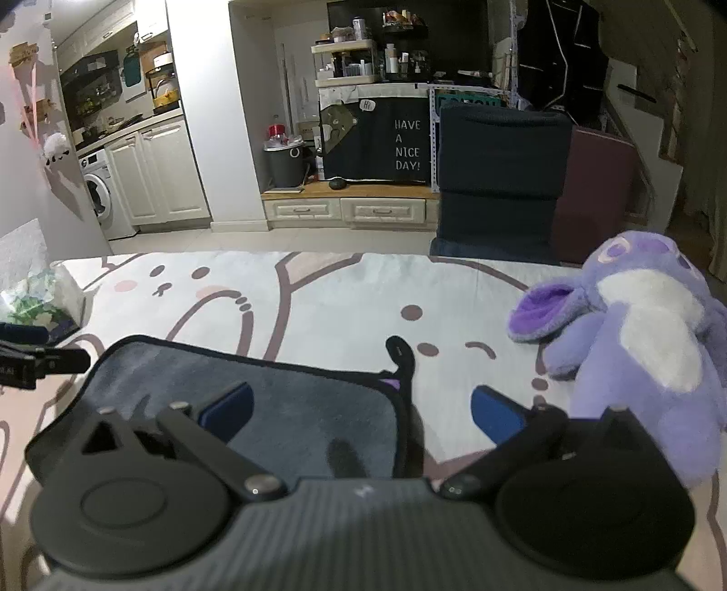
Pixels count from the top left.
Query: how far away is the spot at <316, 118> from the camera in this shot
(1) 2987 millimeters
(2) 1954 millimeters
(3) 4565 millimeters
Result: 2
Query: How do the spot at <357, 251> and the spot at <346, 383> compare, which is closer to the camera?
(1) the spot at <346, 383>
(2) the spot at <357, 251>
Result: 1
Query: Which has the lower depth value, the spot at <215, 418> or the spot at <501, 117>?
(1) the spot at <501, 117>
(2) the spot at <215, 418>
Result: 2
